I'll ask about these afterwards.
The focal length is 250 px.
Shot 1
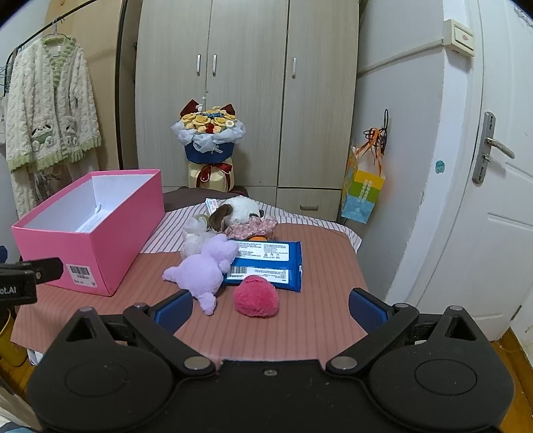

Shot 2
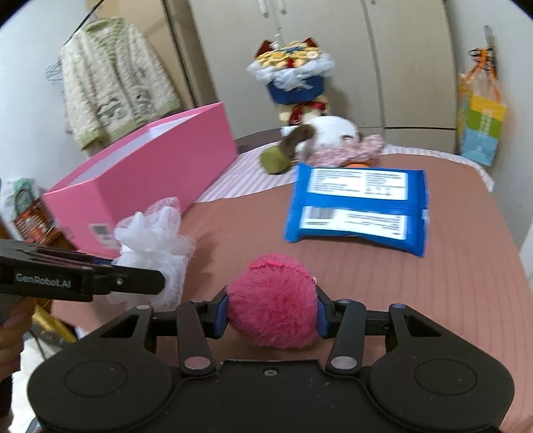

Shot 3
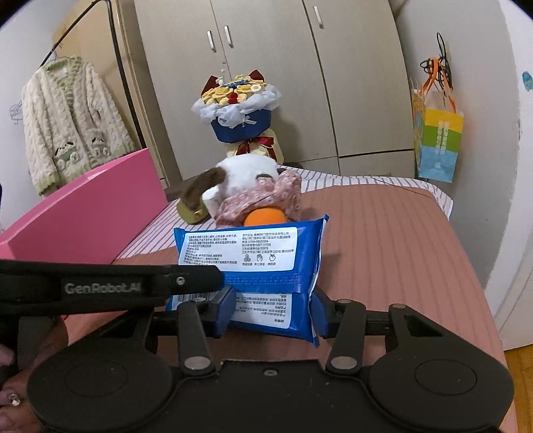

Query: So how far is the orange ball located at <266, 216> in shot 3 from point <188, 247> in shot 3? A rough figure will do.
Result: 74 millimeters.
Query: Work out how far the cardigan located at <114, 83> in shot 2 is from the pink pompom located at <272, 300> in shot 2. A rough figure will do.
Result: 1205 millimeters.
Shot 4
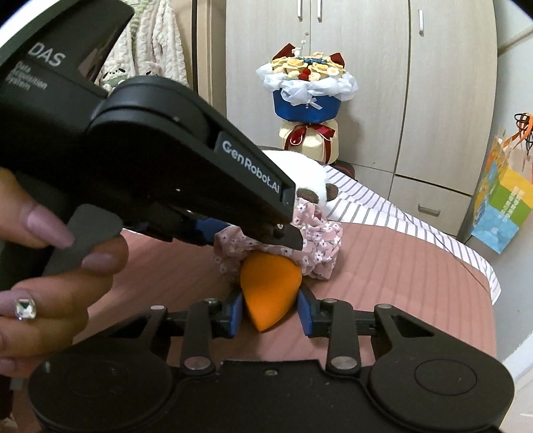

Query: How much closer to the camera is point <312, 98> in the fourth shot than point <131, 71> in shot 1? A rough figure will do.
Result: 444 millimeters.
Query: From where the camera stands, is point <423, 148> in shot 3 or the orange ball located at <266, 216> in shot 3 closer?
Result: The orange ball located at <266, 216> in shot 3.
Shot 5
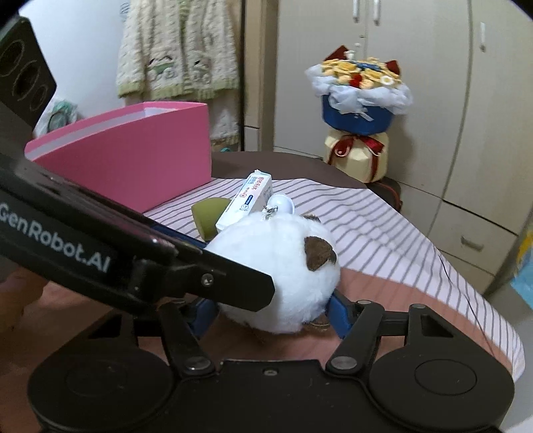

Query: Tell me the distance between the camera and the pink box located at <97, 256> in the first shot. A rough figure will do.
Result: 271 millimeters.
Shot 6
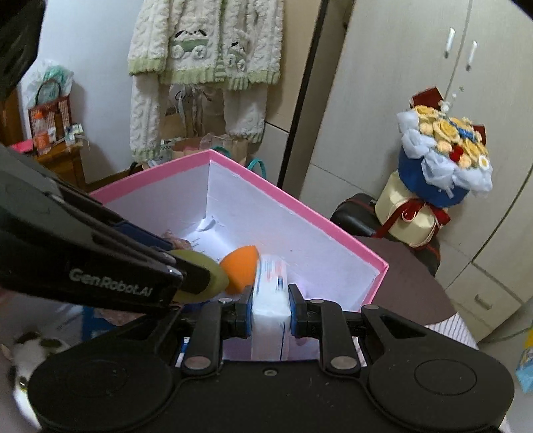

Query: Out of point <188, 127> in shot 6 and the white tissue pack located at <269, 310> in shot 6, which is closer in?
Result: The white tissue pack located at <269, 310> in shot 6.
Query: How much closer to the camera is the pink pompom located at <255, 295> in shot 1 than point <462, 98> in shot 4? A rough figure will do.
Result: 251 millimeters.
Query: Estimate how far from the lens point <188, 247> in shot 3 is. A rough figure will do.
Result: 168 millimeters.
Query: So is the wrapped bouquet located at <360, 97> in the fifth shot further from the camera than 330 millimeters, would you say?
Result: Yes.
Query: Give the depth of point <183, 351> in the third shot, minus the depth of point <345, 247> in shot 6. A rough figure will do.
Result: -131 millimeters.
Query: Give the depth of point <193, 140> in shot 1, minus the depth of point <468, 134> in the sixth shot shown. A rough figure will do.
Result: 439 millimeters.
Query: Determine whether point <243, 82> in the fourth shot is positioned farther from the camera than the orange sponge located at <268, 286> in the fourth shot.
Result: Yes.
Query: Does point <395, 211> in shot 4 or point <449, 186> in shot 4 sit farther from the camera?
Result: Point <449, 186> in shot 4.
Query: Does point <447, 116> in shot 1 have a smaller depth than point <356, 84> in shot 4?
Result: Yes.
